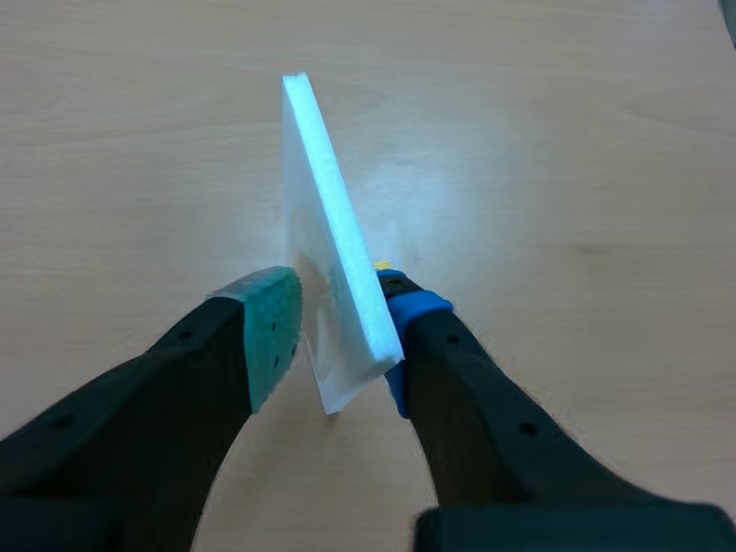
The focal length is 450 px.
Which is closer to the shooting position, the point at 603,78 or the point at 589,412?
the point at 589,412

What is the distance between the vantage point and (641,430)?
191 millimetres

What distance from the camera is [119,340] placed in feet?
0.571

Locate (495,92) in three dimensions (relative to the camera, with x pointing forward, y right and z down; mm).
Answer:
(236, 63, -96)

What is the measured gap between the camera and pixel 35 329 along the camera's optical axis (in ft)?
0.562

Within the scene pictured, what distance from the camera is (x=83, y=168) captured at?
0.194 m

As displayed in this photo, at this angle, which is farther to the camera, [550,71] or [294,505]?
[550,71]

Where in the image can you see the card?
(324, 230)

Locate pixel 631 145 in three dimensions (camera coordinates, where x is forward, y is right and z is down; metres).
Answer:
(0.237, 0.137, -0.068)

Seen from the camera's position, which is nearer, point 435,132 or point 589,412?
point 589,412

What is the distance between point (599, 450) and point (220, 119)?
22.3 centimetres

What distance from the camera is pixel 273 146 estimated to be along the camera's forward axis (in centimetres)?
20.9

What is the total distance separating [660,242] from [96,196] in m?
0.264

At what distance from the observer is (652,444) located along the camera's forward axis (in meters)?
0.189

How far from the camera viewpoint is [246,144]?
0.208 m

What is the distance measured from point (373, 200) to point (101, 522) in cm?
17.4

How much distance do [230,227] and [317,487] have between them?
11.2cm

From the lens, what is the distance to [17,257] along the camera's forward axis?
0.587 feet
